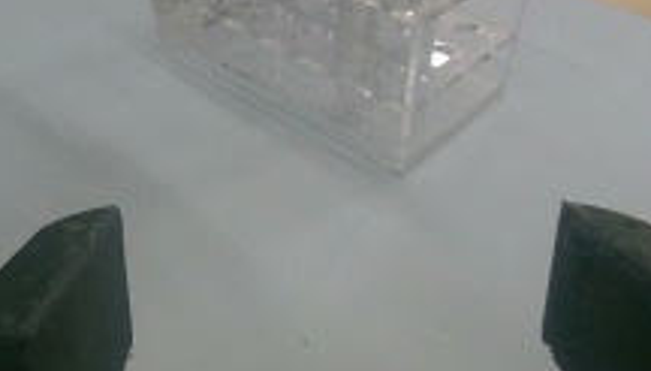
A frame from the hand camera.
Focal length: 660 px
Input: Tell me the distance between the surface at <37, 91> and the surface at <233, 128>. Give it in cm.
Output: about 10.1 centimetres
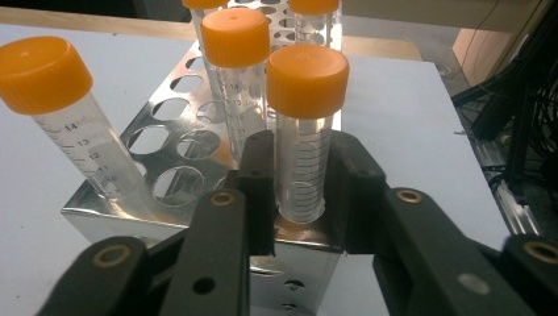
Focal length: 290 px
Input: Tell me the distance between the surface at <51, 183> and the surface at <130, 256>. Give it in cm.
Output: about 19.7 centimetres
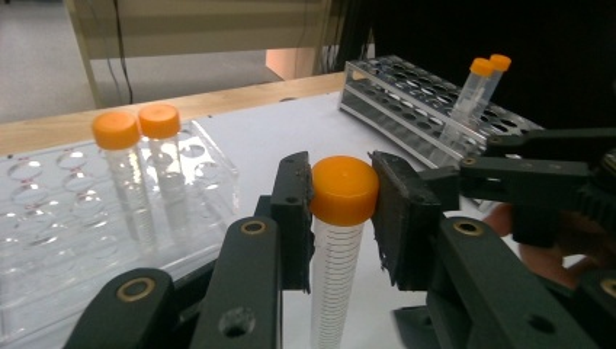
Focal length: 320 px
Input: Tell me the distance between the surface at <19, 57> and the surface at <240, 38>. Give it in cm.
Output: about 145.7 centimetres
